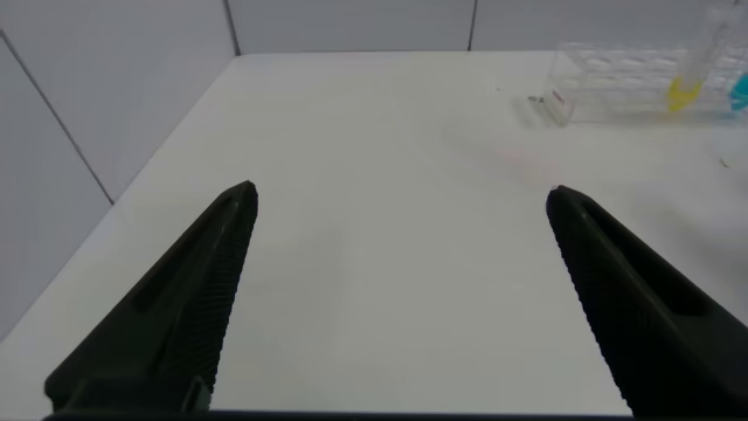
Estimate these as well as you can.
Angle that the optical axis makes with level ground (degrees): 43 degrees
